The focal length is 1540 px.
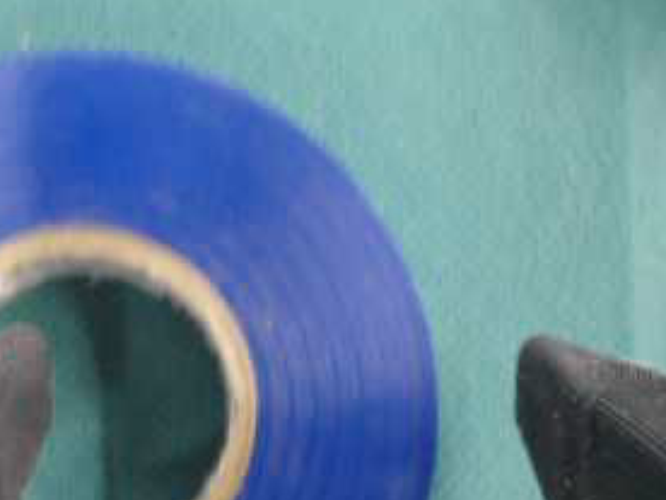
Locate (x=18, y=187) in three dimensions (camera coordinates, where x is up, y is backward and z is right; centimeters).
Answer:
(0.6, -15.7, -3.2)

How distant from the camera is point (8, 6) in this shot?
0.176 meters

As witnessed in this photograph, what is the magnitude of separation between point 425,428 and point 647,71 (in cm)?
5.5

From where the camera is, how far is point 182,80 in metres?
0.160

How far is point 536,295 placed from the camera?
0.180m

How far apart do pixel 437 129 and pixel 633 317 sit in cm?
3.1

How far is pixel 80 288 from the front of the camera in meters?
0.173

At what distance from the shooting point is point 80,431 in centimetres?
17.1

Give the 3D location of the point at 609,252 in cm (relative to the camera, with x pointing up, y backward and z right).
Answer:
(0.0, -18.1, 3.2)

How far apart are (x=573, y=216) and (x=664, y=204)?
11 millimetres

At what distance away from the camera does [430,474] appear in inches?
6.21

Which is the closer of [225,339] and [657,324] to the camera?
[225,339]

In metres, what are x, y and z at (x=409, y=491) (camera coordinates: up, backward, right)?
(-0.025, -0.157, 0.008)

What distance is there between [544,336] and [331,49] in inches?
1.70

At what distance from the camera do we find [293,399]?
0.158 m

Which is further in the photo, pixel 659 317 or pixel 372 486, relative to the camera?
pixel 659 317

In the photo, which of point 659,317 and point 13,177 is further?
point 659,317

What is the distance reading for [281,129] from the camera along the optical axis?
0.527ft

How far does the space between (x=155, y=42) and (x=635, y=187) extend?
0.058 metres

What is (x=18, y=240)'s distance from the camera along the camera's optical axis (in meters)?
0.157

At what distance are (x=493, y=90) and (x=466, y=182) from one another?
0.037ft
